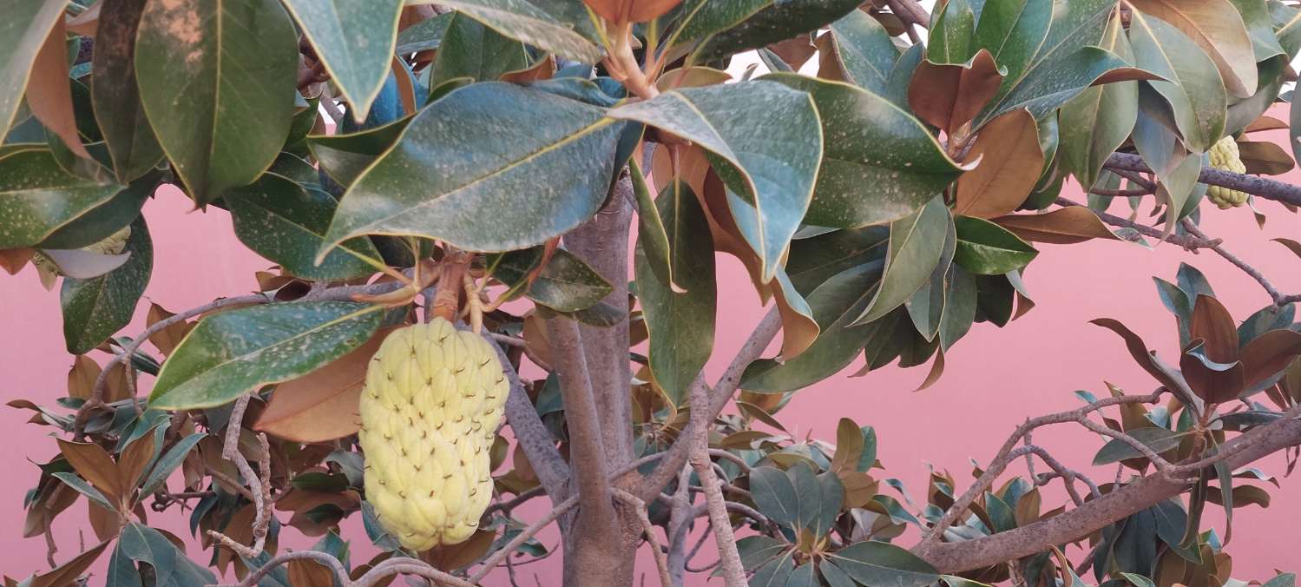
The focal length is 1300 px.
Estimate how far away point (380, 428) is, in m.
0.619
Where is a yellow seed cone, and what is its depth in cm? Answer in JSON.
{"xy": [430, 432], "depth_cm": 62.2}
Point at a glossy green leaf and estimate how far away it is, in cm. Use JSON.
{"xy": [487, 171], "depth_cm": 53.2}
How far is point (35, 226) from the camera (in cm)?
60.9
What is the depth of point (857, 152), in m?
0.569
